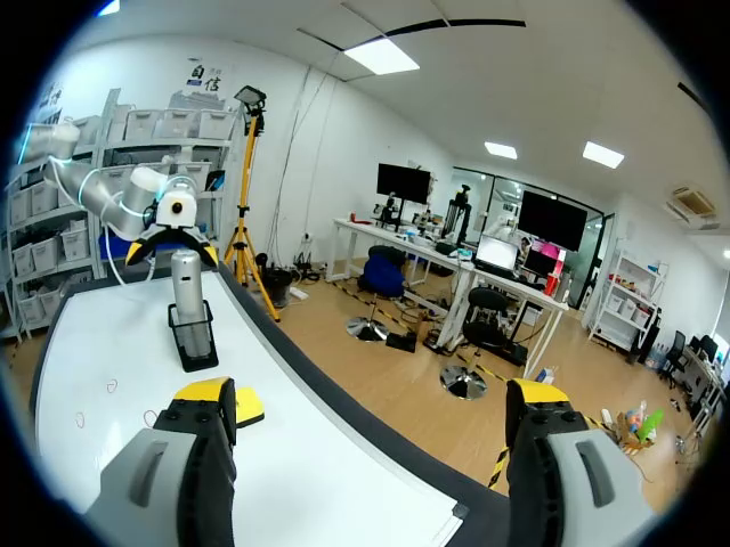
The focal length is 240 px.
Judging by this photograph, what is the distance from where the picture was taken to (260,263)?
2112 millimetres

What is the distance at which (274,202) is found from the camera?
2.514 m

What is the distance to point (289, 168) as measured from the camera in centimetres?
248.4

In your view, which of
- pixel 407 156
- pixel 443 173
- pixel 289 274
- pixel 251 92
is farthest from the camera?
pixel 443 173

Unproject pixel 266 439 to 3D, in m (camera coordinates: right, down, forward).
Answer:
(-0.141, 0.216, 0.249)

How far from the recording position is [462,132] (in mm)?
3576

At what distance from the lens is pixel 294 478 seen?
0.676ft

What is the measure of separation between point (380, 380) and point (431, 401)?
367 millimetres

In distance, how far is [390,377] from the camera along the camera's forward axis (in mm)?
1523

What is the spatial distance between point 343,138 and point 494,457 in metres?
3.659

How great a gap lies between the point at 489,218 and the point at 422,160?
2.206m

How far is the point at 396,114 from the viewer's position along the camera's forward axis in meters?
3.383

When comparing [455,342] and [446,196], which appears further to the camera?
[446,196]

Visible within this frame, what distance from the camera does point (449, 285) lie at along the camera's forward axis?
3.782 m

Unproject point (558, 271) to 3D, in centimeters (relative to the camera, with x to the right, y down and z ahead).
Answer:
(146.4, -5.7, 146.5)

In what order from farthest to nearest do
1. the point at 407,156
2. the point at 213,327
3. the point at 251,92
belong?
the point at 407,156 → the point at 251,92 → the point at 213,327

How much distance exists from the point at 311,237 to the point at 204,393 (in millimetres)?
3165

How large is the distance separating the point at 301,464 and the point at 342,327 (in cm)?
178.5

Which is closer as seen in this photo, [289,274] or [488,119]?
[289,274]

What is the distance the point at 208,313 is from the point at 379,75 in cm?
326.6

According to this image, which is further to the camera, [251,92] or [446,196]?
[446,196]

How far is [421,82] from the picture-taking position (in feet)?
7.298

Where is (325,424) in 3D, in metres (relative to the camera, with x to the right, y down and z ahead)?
(-0.066, 0.212, 0.301)
